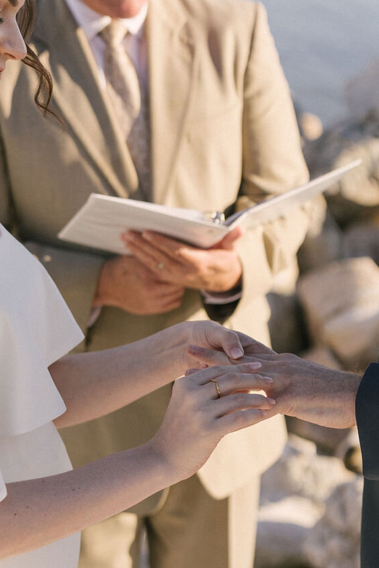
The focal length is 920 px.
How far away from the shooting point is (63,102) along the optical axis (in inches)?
107

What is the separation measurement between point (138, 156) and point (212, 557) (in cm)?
124

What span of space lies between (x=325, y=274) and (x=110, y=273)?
3325mm

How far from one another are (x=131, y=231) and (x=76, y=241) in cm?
22

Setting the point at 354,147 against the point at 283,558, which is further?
the point at 354,147

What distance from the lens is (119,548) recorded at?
2.79m

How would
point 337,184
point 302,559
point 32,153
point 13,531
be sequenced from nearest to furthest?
1. point 13,531
2. point 32,153
3. point 302,559
4. point 337,184

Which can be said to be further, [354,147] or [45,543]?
[354,147]

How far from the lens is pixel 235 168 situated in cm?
284

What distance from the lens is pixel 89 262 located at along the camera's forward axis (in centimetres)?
266

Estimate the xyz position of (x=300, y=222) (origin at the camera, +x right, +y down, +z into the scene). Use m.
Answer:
(0.36, -0.20, 2.98)

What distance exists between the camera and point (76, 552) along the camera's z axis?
6.34ft

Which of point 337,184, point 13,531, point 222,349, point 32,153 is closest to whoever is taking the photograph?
point 13,531

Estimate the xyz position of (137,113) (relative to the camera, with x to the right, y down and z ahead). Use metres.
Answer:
(-0.16, -0.51, 2.77)

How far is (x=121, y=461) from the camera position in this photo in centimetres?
163

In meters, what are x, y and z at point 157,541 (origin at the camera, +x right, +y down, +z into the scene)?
(-0.10, 0.80, 2.85)

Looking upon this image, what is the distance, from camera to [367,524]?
1799mm

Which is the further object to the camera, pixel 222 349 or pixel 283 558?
pixel 283 558

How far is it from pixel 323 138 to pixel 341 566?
3.53 metres

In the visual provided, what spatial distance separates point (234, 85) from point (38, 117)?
614 millimetres

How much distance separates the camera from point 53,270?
262 cm

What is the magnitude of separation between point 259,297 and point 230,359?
95 centimetres

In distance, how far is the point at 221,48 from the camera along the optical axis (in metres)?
2.84
